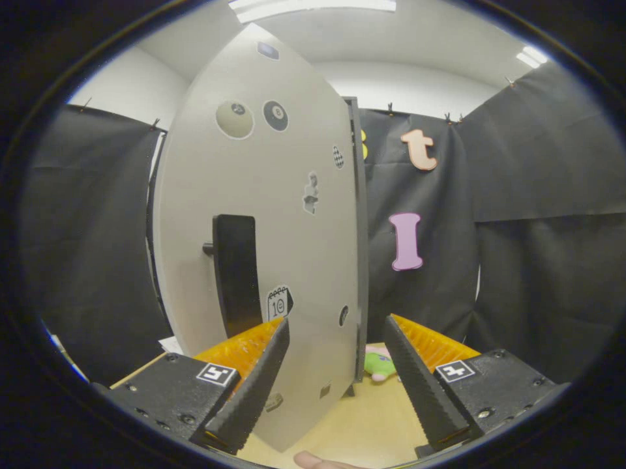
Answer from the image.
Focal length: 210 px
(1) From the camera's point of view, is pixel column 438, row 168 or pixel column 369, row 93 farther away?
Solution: Pixel column 369, row 93.
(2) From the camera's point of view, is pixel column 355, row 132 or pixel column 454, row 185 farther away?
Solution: Pixel column 454, row 185.
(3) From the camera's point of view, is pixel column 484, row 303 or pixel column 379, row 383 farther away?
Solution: Pixel column 484, row 303.
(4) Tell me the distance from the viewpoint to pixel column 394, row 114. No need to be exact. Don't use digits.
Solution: Ninety-two centimetres.
